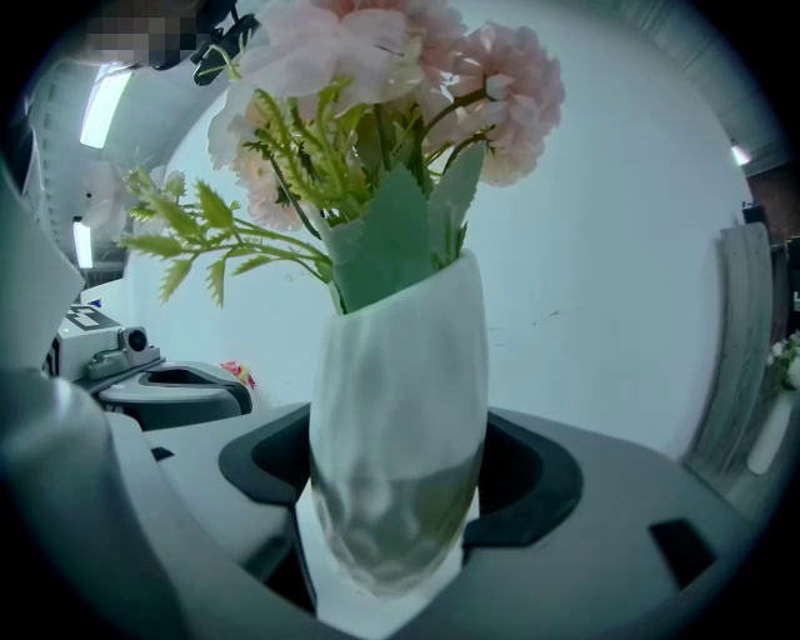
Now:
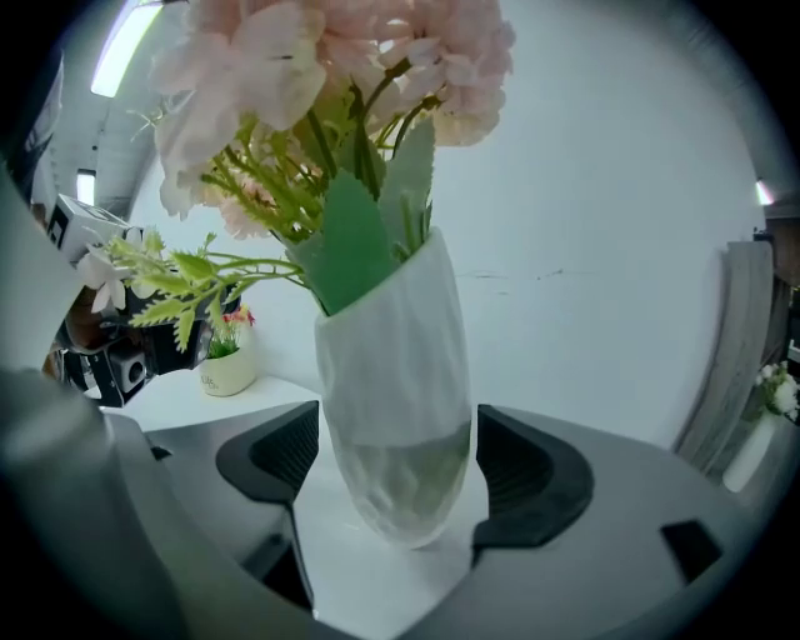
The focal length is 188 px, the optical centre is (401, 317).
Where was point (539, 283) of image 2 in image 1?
[534, 329]
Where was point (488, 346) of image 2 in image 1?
[488, 398]
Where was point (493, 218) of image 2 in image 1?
[480, 269]
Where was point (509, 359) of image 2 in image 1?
[511, 407]
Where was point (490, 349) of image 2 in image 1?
[491, 400]
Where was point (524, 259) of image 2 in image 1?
[516, 307]
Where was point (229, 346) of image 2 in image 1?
hidden
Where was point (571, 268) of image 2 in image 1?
[567, 307]
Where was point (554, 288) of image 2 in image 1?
[550, 331]
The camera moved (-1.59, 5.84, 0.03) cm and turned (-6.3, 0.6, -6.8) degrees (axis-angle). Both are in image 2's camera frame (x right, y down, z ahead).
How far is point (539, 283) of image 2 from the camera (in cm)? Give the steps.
Same point in image 1: (534, 329)
Lens distortion: too large to triangulate
Estimated depth ≈ 22.0 cm
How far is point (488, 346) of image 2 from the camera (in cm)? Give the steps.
Same point in image 1: (488, 398)
Lens distortion: too large to triangulate
Estimated depth ≈ 25.0 cm
